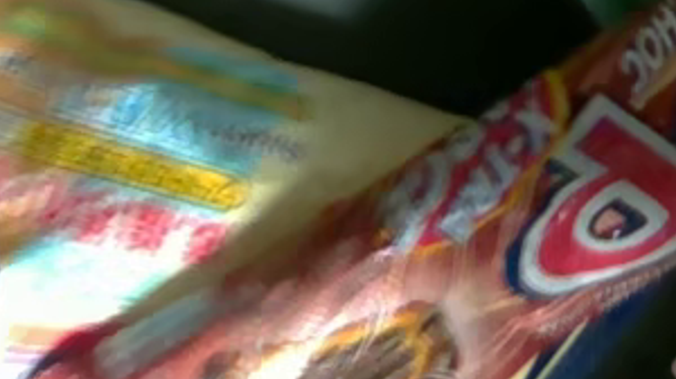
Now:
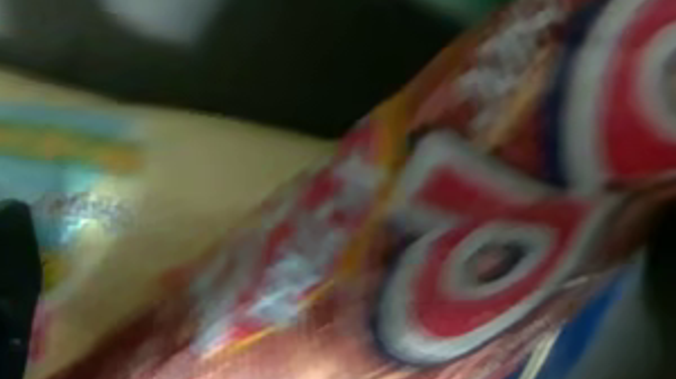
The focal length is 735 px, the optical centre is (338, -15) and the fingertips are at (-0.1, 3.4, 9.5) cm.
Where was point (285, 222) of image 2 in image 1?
[477, 154]
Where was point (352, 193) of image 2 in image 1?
[535, 135]
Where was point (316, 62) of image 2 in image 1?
[447, 42]
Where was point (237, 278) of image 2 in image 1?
[433, 194]
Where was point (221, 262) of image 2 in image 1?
[416, 182]
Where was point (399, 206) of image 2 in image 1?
[562, 154]
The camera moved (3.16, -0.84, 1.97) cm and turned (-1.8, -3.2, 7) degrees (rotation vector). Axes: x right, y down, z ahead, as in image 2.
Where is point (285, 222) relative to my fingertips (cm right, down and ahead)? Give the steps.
In image 1: (477, 154)
Lens distortion: small
Corrected for the turn = (477, 154) rotated by (1.8, 3.2, -7) degrees = (537, 111)
Shift in x = 537 - 285 = 252 px
Pixels from centre = 537 - 338 = 199 px
Depth = (focal length × move right - pixels from centre × move ahead) / shift = (735 × 3.16 - 199 × 1.97) / 252 = (2322.6 - 392.03) / 252 = 1930.57 / 252 = 7.7 cm
Right of the camera = (x - centre x) × depth / focal length = (285 - 338) × 7.7 / 735 = -0.6 cm
Down from the camera = (y - centre y) × depth / focal length = (222 - (-15)) × 7.7 / 735 = 2.5 cm
Offset = (right, down, depth) - fingertips = (-0.6, 2.5, 7.7) - (-0.1, 3.4, 9.5) = (-0.5, -0.9, -1.8) cm
Between the fingers? maybe
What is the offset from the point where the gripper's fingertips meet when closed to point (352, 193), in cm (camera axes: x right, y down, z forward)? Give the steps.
In image 1: (535, 135)
Lens distortion: small
Corrected for the turn = (535, 135) rotated by (1.8, 3.2, -7) degrees = (594, 86)
Shift in x = 594 - 352 = 242 px
Pixels from centre = 594 - 338 = 256 px
Depth = (focal length × move right - pixels from centre × move ahead) / shift = (735 × 3.16 - 256 × 1.97) / 242 = (2322.6 - 504.32) / 242 = 1818.28 / 242 = 7.5 cm
Right of the camera = (x - centre x) × depth / focal length = (352 - 338) × 7.5 / 735 = 0.1 cm
Down from the camera = (y - centre y) × depth / focal length = (193 - (-15)) × 7.5 / 735 = 2.1 cm
Offset = (right, down, depth) - fingertips = (0.1, 2.1, 7.5) - (-0.1, 3.4, 9.5) = (0.2, -1.3, -2.0) cm
Between the fingers? no
